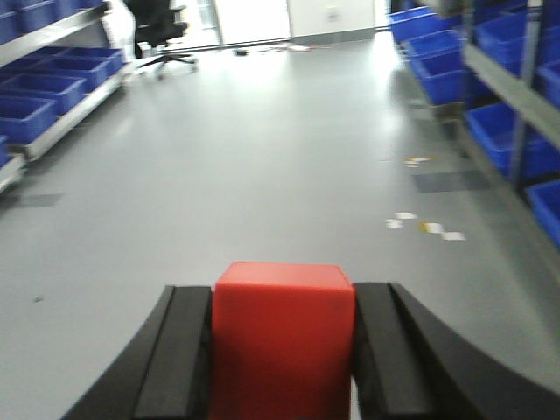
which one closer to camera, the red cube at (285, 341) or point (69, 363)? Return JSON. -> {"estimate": "red cube at (285, 341)"}
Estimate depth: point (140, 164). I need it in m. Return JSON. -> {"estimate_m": 2.61}
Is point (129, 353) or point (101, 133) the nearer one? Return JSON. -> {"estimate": "point (129, 353)"}
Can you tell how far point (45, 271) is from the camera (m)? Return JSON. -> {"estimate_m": 1.73}
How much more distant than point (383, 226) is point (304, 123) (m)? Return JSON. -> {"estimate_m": 1.10}
